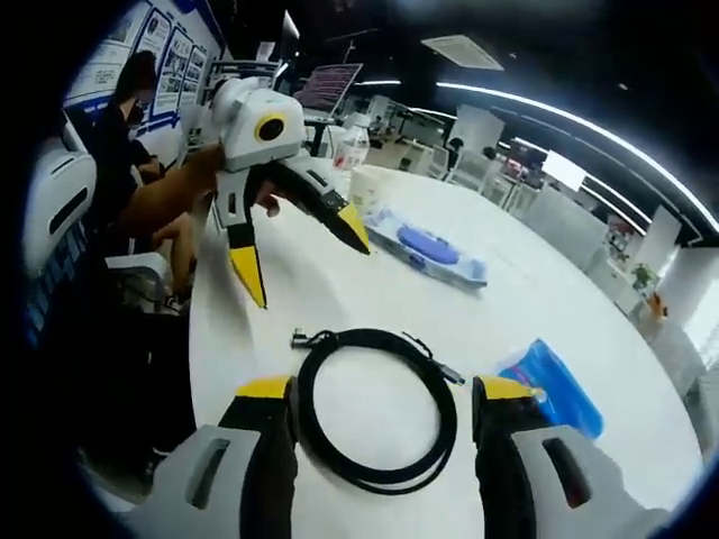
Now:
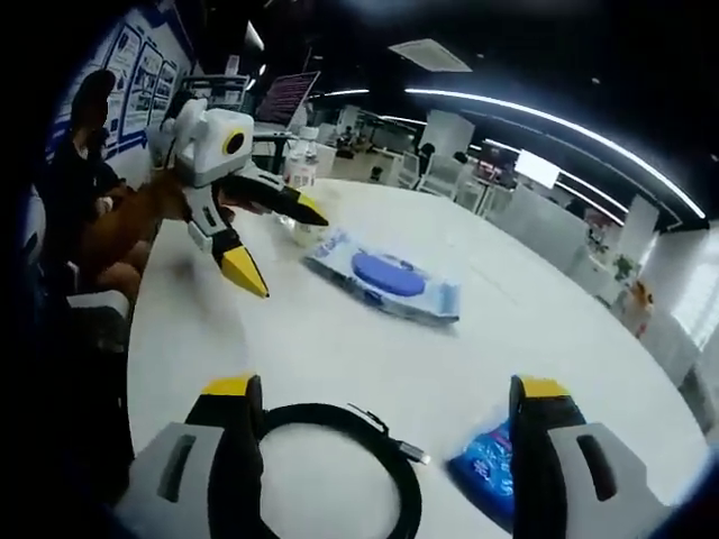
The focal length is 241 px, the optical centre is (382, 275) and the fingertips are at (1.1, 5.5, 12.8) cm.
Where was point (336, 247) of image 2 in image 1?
[384, 220]
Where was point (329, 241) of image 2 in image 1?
[378, 215]
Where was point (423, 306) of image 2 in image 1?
[457, 271]
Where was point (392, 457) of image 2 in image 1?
[433, 378]
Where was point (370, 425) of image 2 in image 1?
[416, 349]
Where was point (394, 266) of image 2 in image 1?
[433, 241]
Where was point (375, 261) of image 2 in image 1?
[417, 234]
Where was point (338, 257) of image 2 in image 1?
[386, 228]
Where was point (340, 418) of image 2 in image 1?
[390, 341]
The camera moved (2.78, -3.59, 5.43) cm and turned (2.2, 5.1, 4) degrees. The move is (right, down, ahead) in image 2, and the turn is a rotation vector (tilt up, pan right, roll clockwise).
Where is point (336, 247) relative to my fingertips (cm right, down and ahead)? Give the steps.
Same point in image 1: (384, 220)
Lens distortion: small
Corrected for the turn = (384, 220) rotated by (-2.2, -5.1, -4) degrees = (359, 230)
Parallax in x = 359 − 336 = 23 px
Pixels from centre = 359 − 382 = -23 px
Depth = (focal length × move right − pixels from centre × move ahead) ÷ parallax = (241 × 2.78 − (-23) × 5.43) ÷ 23 = (669.98 − (-124.89)) ÷ 23 = 794.87 ÷ 23 = 34.6 cm
Right of the camera = (x − centre x) × depth ÷ focal length = (336 − 382) × 34.6 ÷ 241 = -6.6 cm
Down from the camera = (y − centre y) × depth ÷ focal length = (247 − 275) × 34.6 ÷ 241 = -4.0 cm
From the fingertips = (right, down, depth) − fingertips = (-6.6, -4.0, 34.6) − (1.1, 5.5, 12.8) = (-7.7, -9.5, 21.8) cm
Would closing now pinch that exact spot? no
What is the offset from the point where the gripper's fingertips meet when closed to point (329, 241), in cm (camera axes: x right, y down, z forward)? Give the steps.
Same point in image 1: (378, 215)
Lens distortion: small
Corrected for the turn = (378, 215) rotated by (-2.2, -5.1, -4) degrees = (353, 226)
Parallax in x = 353 − 329 = 24 px
Pixels from centre = 353 − 382 = -29 px
Depth = (focal length × move right − pixels from centre × move ahead) ÷ parallax = (241 × 2.78 − (-29) × 5.43) ÷ 24 = (669.98 − (-157.47)) ÷ 24 = 827.45 ÷ 24 = 34.5 cm
Right of the camera ≈ -7.7 cm
Down from the camera ≈ -5.0 cm
From the fingertips = (right, down, depth) − fingertips = (-7.7, -5.0, 34.5) − (1.1, 5.5, 12.8) = (-8.8, -10.5, 21.7) cm
Would closing now pinch that exact spot? no
